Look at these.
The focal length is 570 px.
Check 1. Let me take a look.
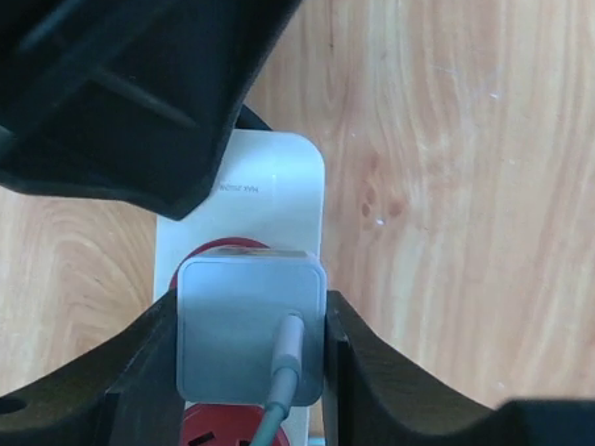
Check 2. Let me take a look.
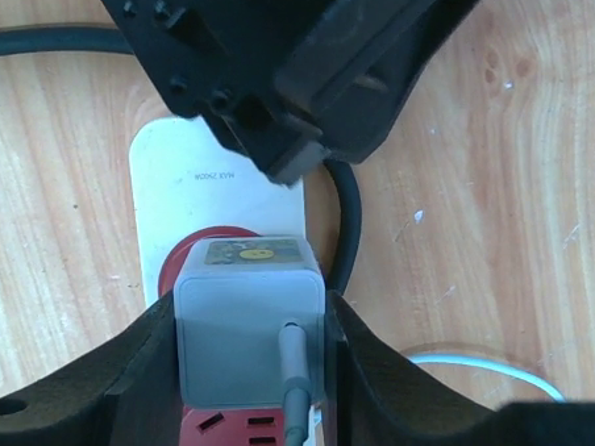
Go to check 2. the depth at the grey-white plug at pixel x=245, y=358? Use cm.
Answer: 11.9 centimeters
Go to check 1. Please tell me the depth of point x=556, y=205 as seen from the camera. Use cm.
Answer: 23.1 centimeters
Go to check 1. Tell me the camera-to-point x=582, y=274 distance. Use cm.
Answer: 24.1 centimeters
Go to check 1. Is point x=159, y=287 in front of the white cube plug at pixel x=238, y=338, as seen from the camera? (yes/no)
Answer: No
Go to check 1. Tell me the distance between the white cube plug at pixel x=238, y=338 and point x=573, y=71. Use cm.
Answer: 18.1 centimeters
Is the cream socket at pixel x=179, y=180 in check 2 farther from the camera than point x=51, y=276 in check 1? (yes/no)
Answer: No
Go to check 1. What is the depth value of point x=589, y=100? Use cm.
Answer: 22.9 centimeters
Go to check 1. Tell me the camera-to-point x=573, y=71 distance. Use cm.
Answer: 22.5 centimeters
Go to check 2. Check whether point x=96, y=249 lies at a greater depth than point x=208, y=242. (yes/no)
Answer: Yes
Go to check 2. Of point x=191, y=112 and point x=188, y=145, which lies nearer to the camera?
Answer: Point x=191, y=112
